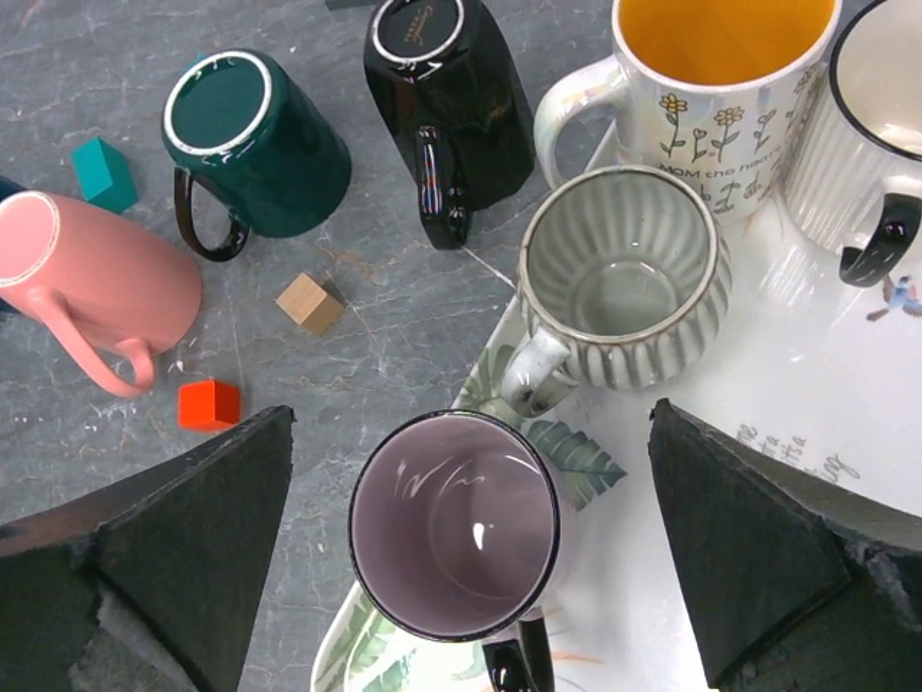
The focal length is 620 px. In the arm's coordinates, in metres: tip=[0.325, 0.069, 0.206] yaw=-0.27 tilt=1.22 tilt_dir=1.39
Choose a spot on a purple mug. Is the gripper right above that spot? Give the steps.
Purple mug: at (460, 512)
Where the gripper would land: (534, 470)
Error right in the image ≈ -0.052 m
Error up in the image ≈ -0.010 m
Image right, in the arm's axes = (cos(yaw), sin(yaw)) = (cos(-0.27), sin(-0.27)) = (0.964, -0.267)
Image up, in the arm's axes = (-sin(yaw), cos(yaw)) = (0.267, 0.964)
Move = error right × image right + error up × image up = -0.052 × (0.964, -0.267) + (-0.010) × (0.267, 0.964) = (-0.053, 0.004) m
New position = tip + move = (0.325, 0.069) + (-0.053, 0.004) = (0.272, 0.073) m
Length of the move = √((-0.053)² + 0.004²) = 0.053 m
Lined up (within 0.02 m)? 0.053 ≥ 0.02, so no
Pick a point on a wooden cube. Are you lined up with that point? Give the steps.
Wooden cube: at (307, 303)
Where the gripper would land: (534, 470)
Error right in the image ≈ -0.143 m
Error up in the image ≈ 0.111 m
Image right, in the arm's axes = (cos(yaw), sin(yaw)) = (cos(-0.27), sin(-0.27)) = (0.964, -0.267)
Image up, in the arm's axes = (-sin(yaw), cos(yaw)) = (0.267, 0.964)
Move = error right × image right + error up × image up = -0.143 × (0.964, -0.267) + 0.111 × (0.267, 0.964) = (-0.108, 0.145) m
New position = tip + move = (0.325, 0.069) + (-0.108, 0.145) = (0.217, 0.214) m
Length of the move = √((-0.108)² + 0.145²) = 0.181 m
Lined up (within 0.02 m)? 0.181 ≥ 0.02, so no
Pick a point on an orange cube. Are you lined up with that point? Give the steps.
Orange cube: at (211, 400)
Where the gripper would land: (534, 470)
Error right in the image ≈ -0.201 m
Error up in the image ≈ 0.055 m
Image right, in the arm's axes = (cos(yaw), sin(yaw)) = (cos(-0.27), sin(-0.27)) = (0.964, -0.267)
Image up, in the arm's axes = (-sin(yaw), cos(yaw)) = (0.267, 0.964)
Move = error right × image right + error up × image up = -0.201 × (0.964, -0.267) + 0.055 × (0.267, 0.964) = (-0.179, 0.107) m
New position = tip + move = (0.325, 0.069) + (-0.179, 0.107) = (0.146, 0.176) m
Length of the move = √((-0.179)² + 0.107²) = 0.209 m
Lined up (within 0.02 m)? 0.209 ≥ 0.02, so no
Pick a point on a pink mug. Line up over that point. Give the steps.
Pink mug: at (74, 265)
Where the gripper would land: (534, 470)
Error right in the image ≈ -0.248 m
Error up in the image ≈ 0.117 m
Image right, in the arm's axes = (cos(yaw), sin(yaw)) = (cos(-0.27), sin(-0.27)) = (0.964, -0.267)
Image up, in the arm's axes = (-sin(yaw), cos(yaw)) = (0.267, 0.964)
Move = error right × image right + error up × image up = -0.248 × (0.964, -0.267) + 0.117 × (0.267, 0.964) = (-0.208, 0.179) m
New position = tip + move = (0.325, 0.069) + (-0.208, 0.179) = (0.117, 0.248) m
Length of the move = √((-0.208)² + 0.179²) = 0.274 m
Lined up before the move (within 0.02 m)? 0.274 ≥ 0.02, so no
